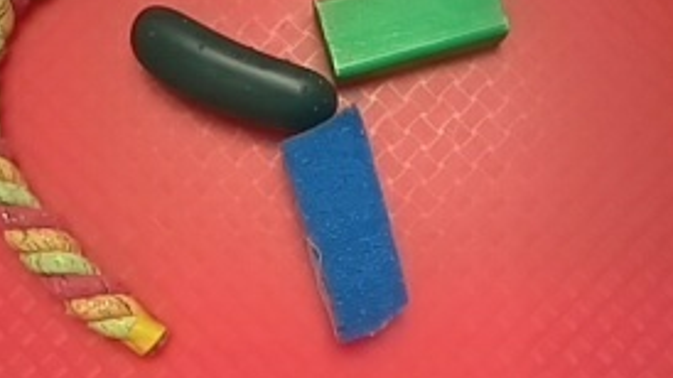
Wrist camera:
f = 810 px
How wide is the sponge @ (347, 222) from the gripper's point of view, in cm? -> Just about 2.7 cm.
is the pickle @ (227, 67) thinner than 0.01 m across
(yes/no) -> no
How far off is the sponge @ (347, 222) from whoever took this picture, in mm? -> Roughly 259 mm from the viewpoint.
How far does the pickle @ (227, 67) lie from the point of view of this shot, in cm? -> I'd say 26.0 cm.
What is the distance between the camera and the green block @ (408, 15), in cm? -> I'd say 26.8 cm.
